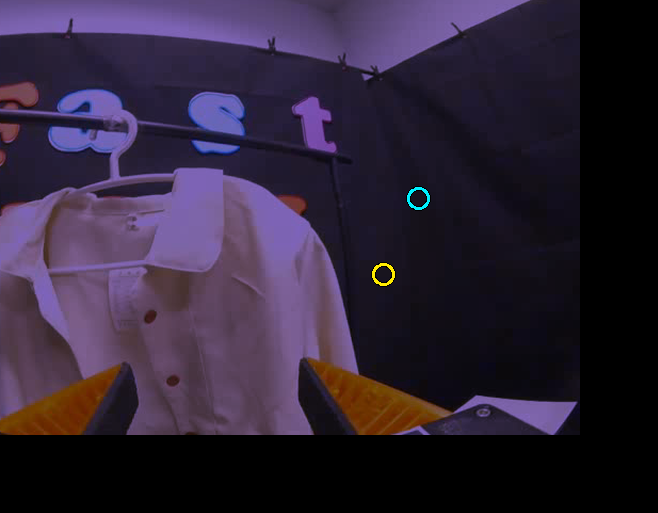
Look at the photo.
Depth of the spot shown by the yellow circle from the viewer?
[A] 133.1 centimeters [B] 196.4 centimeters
A
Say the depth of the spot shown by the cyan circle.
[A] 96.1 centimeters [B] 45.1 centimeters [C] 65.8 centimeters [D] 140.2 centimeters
D
